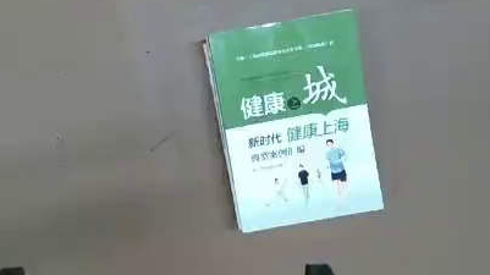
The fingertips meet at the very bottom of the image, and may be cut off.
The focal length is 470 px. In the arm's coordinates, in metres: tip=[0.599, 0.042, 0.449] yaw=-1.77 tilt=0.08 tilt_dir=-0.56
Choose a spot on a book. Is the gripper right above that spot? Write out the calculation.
Book: pixel (287, 84)
Spot straight below the gripper: (180, 131)
Gap right in the image ≈ 0.126 m
Gap up in the image ≈ 0.058 m
Image right, in the arm's axes = (cos(yaw), sin(yaw)) = (cos(-1.77), sin(-1.77)) = (-0.198, -0.980)
Image up, in the arm's axes = (-sin(yaw), cos(yaw)) = (0.980, -0.198)
Move = gap right · image right + gap up · image up = 0.126 · (-0.198, -0.980) + 0.058 · (0.980, -0.198) = (0.032, -0.135) m
Goal = tip + move = (0.599, 0.042) + (0.032, -0.135) = (0.631, -0.093) m
Length of the move = √(0.032² + (-0.135)²) = 0.139 m
Lined up (within 0.02 m)? 0.139 ≥ 0.02, so no
